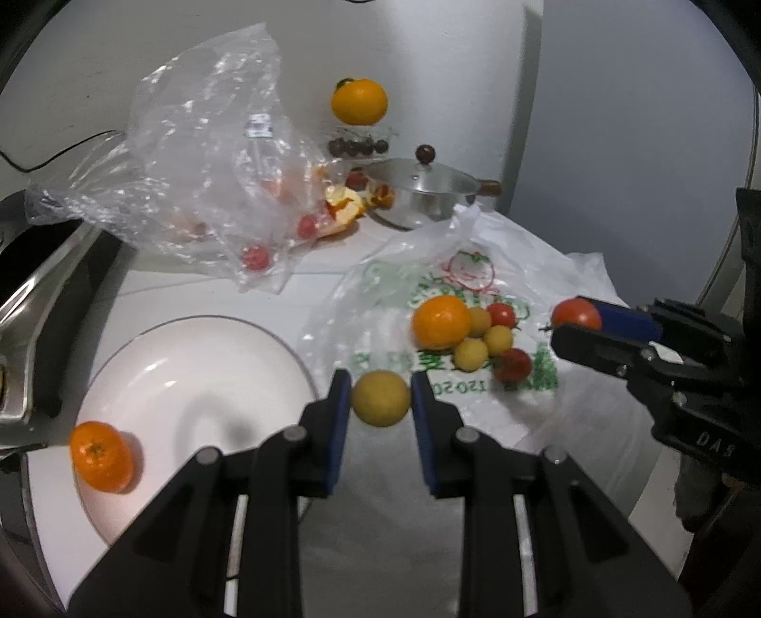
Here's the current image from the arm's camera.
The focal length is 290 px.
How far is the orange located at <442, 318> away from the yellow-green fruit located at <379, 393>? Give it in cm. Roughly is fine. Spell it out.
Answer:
Ten centimetres
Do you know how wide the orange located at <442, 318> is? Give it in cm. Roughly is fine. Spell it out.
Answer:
Four centimetres
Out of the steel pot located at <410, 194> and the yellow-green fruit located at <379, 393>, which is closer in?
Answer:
The yellow-green fruit
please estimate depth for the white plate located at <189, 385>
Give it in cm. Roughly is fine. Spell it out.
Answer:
Seventeen centimetres
